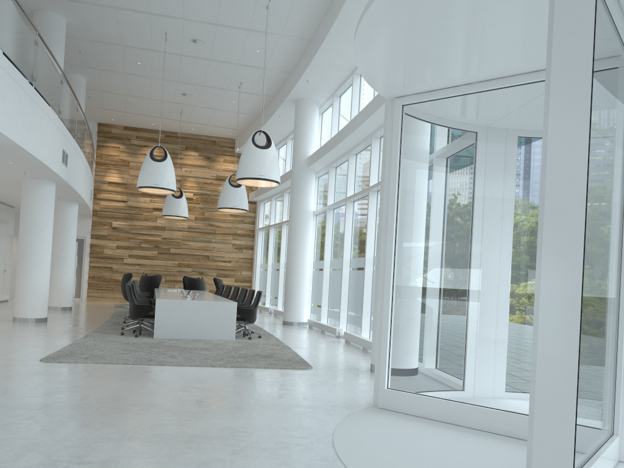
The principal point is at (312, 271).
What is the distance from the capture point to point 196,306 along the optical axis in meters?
10.1

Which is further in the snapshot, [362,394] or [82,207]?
[82,207]

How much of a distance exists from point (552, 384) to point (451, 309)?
2.59 m

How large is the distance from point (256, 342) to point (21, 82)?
19.0ft

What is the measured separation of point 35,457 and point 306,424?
82.4 inches

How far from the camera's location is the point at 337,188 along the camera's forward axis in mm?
13824

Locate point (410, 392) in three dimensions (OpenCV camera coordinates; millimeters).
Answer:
(952, 1168, 5228)

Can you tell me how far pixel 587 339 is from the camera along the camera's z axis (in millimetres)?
2380

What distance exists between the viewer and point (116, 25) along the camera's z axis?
12106 millimetres

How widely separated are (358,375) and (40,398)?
3.89 m

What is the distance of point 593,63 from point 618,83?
0.48ft

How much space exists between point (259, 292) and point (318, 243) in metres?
4.77

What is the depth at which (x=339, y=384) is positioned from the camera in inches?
258

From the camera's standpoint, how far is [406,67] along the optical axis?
4.69 metres

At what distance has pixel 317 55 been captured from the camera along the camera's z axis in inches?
463

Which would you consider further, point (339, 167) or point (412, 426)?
point (339, 167)

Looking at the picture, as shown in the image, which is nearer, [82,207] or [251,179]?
[251,179]

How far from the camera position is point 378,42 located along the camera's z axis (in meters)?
4.22

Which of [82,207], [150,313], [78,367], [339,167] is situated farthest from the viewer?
[82,207]

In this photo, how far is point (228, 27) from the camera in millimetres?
11904

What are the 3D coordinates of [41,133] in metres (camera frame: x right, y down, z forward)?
(-4.80, -2.44, 9.57)

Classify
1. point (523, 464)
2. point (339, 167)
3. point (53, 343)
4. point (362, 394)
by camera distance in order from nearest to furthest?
1. point (523, 464)
2. point (362, 394)
3. point (53, 343)
4. point (339, 167)

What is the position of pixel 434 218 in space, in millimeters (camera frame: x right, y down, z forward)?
(1167, -506, 5162)
